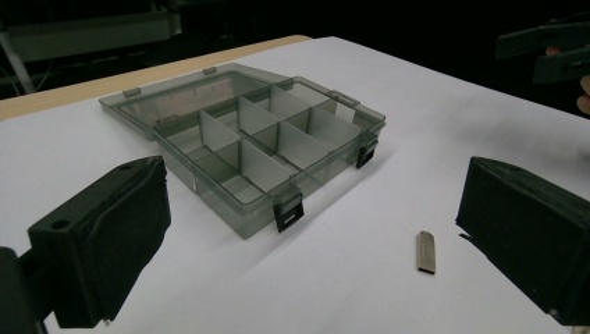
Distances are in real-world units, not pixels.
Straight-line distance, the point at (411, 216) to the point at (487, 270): 0.069 metres.
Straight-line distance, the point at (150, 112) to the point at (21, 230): 0.178 metres.
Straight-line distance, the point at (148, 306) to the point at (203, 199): 0.092 metres.
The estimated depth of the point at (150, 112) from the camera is 0.353 metres.
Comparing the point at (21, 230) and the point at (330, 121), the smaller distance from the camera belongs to the point at (21, 230).
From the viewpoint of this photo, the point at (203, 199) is 0.253 metres away.
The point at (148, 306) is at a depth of 0.182 metres.
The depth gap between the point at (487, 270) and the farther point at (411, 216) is 0.037 metres.
